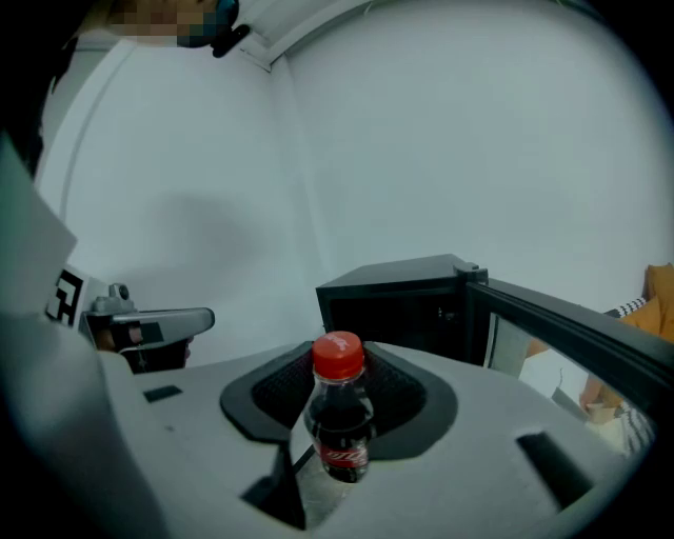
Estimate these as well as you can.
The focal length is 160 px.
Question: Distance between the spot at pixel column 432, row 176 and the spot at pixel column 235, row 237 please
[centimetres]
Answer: 80.2 cm

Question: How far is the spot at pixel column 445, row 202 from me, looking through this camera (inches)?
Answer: 20.0 in

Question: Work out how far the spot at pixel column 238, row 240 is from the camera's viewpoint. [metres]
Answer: 0.570 m

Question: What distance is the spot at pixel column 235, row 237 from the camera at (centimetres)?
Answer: 56.1 cm

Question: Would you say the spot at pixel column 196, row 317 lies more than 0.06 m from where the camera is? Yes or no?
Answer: yes

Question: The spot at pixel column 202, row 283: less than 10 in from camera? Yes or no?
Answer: no

